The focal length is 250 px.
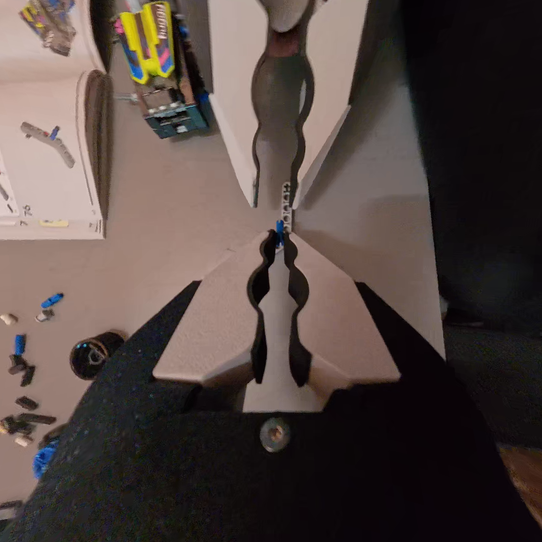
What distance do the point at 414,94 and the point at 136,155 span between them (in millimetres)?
222

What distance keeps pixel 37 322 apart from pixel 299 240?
23.8 centimetres

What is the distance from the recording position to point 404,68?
18.4 centimetres

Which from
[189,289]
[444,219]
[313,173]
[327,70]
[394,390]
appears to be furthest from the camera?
[444,219]

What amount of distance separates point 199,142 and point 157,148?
36mm

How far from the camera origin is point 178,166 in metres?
0.204

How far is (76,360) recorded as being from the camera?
0.197 meters

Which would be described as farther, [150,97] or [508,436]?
[508,436]

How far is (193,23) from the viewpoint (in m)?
0.104

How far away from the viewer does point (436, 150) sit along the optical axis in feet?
0.548

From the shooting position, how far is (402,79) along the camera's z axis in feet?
0.605

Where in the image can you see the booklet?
(38, 155)

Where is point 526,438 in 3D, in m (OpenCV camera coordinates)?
(0.217, 0.141, 0.215)

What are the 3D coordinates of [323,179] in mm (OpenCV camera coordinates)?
(41, -72, 193)

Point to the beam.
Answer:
(286, 206)

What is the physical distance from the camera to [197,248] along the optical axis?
204 mm

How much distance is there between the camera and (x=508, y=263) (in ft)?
0.476

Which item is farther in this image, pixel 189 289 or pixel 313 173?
pixel 313 173

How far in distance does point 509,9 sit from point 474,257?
125 mm
